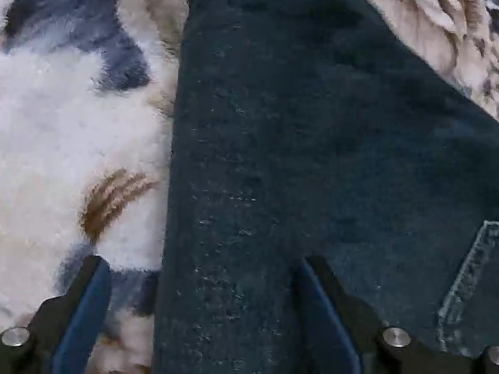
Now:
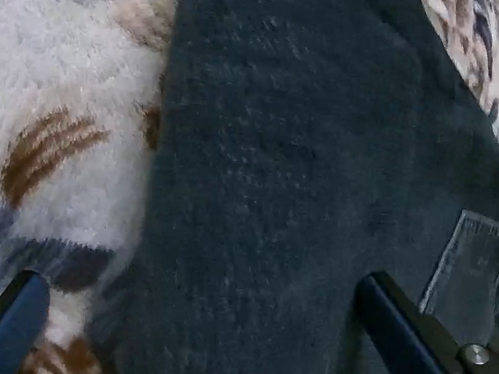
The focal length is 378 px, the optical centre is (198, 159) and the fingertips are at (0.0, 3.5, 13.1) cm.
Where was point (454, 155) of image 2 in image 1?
[454, 166]
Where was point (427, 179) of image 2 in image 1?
[422, 193]
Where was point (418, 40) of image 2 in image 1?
[389, 69]
